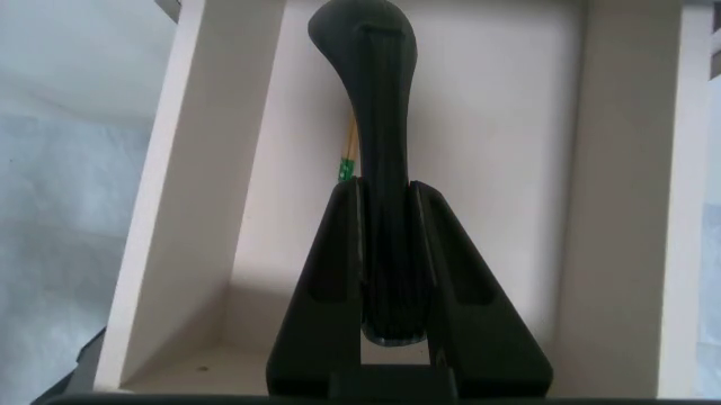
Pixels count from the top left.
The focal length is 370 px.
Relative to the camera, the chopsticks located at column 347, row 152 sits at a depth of 0.394 m.
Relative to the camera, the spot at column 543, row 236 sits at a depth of 0.365 m.
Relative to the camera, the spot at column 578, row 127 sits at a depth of 0.357 m.
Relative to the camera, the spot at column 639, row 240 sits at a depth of 0.241 m.
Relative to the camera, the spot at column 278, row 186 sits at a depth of 0.402 m.
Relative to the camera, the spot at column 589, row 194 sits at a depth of 0.315 m.
